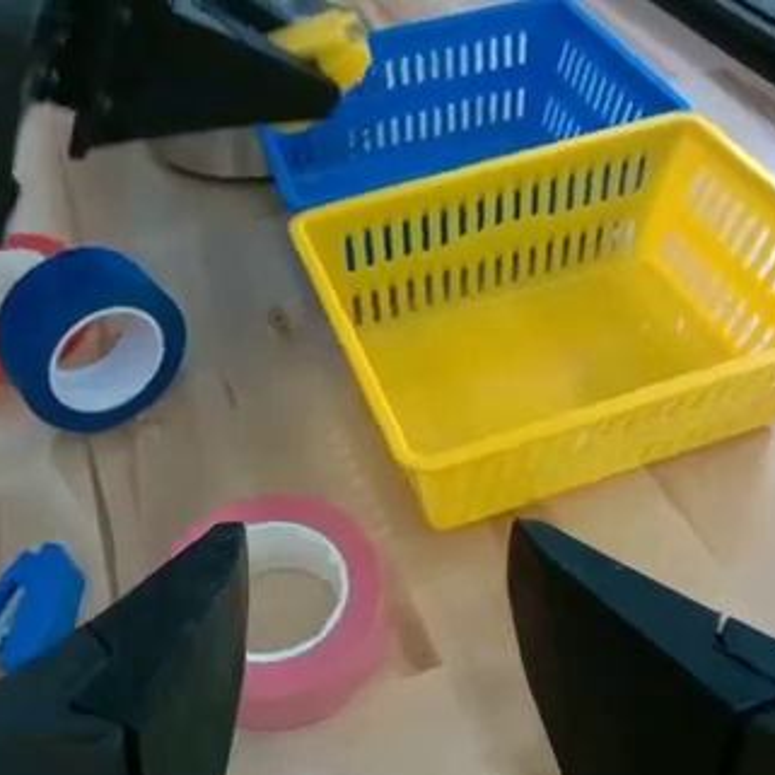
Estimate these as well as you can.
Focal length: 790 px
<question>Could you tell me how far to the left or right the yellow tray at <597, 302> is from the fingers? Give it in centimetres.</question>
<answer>9.5 centimetres to the right</answer>
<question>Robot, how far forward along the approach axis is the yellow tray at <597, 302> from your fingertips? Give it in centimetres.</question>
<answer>~20.5 centimetres</answer>
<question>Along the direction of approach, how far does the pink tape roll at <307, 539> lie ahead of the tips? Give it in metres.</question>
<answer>~0.107 metres</answer>
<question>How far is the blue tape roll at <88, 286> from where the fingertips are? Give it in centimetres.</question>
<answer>~18.0 centimetres</answer>
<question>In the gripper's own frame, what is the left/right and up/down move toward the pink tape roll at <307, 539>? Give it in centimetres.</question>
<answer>1.5 centimetres to the left, then 5.3 centimetres down</answer>
